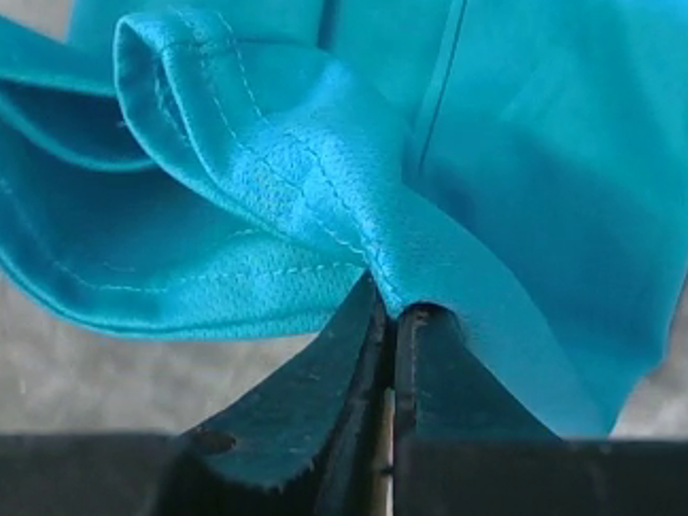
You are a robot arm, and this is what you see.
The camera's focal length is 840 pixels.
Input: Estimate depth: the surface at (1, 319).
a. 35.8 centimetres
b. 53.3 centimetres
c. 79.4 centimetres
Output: a
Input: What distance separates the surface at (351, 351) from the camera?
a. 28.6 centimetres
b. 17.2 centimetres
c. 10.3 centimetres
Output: c
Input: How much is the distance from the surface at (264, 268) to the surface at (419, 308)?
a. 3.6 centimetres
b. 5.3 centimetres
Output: b
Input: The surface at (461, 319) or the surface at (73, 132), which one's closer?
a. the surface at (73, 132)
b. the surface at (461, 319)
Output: b
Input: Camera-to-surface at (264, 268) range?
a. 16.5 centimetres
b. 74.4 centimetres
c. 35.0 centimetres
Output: a
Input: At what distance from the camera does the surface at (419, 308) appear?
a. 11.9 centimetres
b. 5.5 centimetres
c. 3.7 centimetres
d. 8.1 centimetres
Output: a
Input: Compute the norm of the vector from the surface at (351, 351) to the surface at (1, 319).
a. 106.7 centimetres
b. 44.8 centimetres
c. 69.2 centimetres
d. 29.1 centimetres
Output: d
